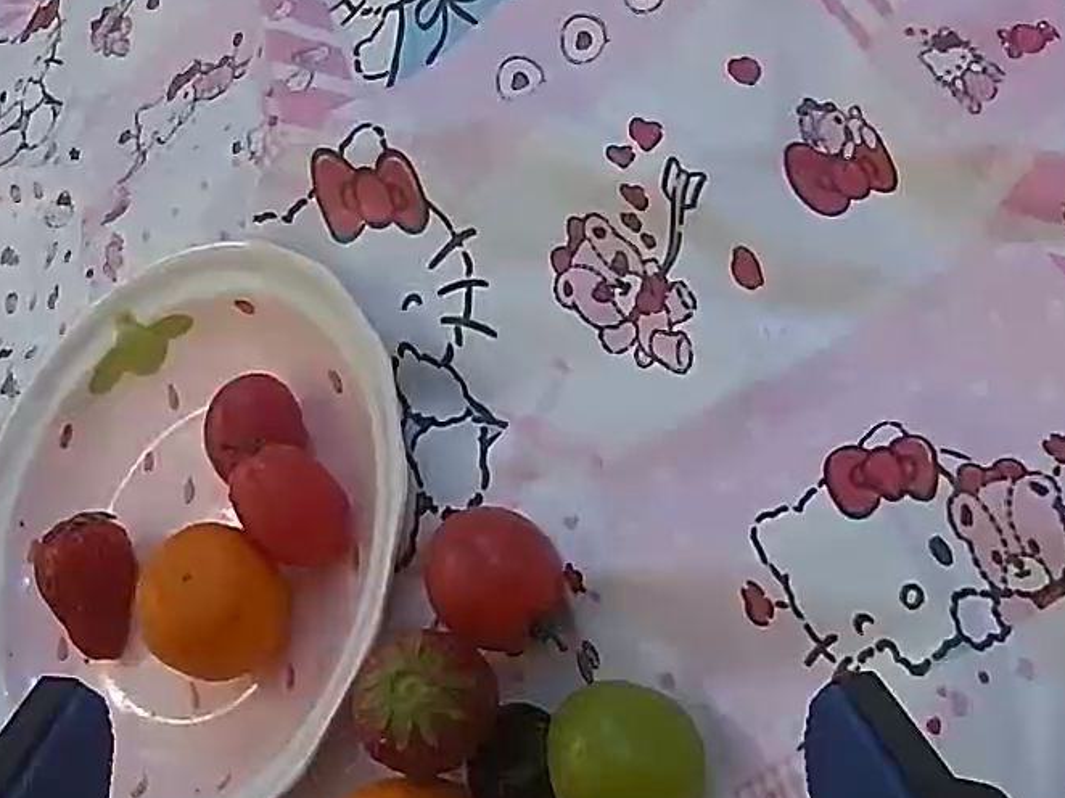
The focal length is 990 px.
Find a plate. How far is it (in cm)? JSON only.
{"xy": [108, 414], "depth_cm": 34.9}
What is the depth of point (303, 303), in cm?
29.6
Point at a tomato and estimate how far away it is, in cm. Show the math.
Location: (493, 567)
Opposite edges: (436, 527), (540, 619)
Apparent size = sqrt((540 - 436)^2 + (619 - 527)^2) = 139 px
Actual size ≈ 3.1 cm
Depth = focal length * actual size / apparent size = 990 * 3.1 / 139 = 22.1 cm
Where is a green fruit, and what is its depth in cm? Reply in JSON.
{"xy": [626, 755], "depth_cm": 18.1}
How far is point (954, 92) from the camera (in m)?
0.196
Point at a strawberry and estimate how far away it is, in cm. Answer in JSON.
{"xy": [81, 567], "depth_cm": 30.1}
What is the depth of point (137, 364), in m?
0.345
